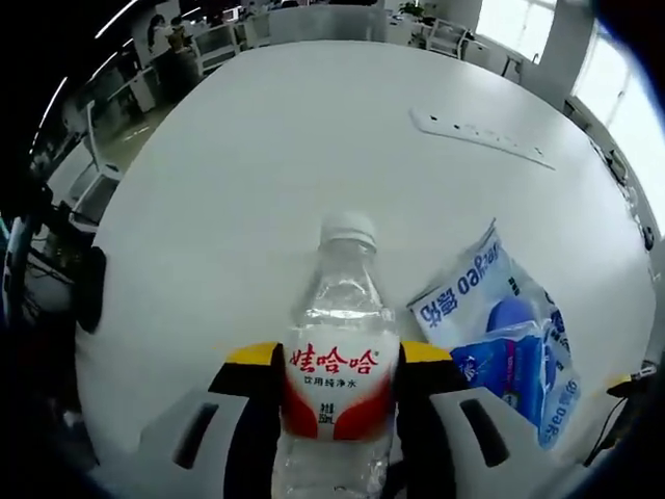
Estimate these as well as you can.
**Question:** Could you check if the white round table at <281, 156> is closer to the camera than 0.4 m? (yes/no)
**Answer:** yes

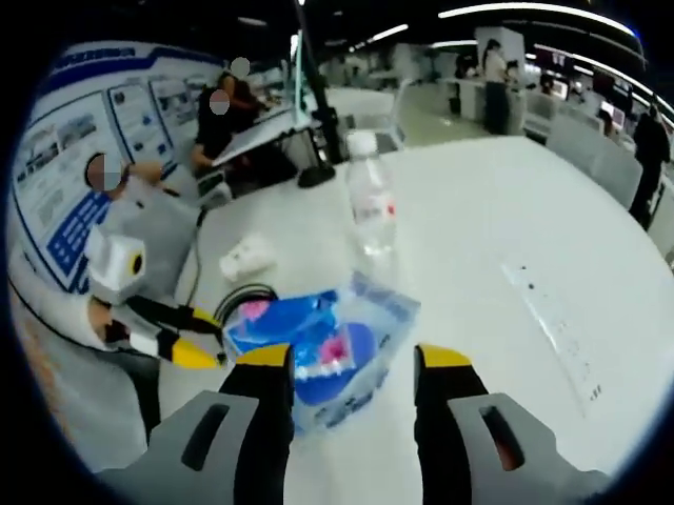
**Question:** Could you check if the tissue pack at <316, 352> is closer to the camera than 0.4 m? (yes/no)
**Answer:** yes

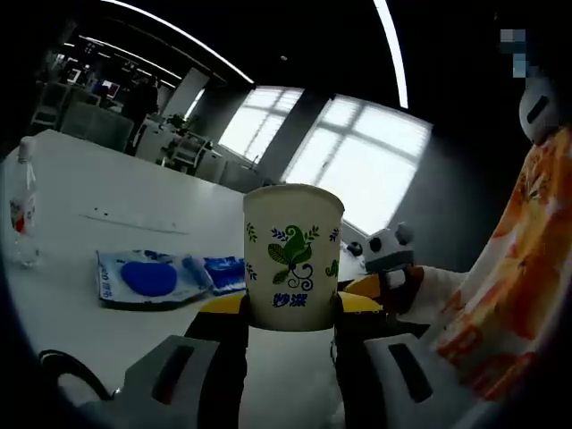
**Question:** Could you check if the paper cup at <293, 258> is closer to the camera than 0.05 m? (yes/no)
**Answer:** no

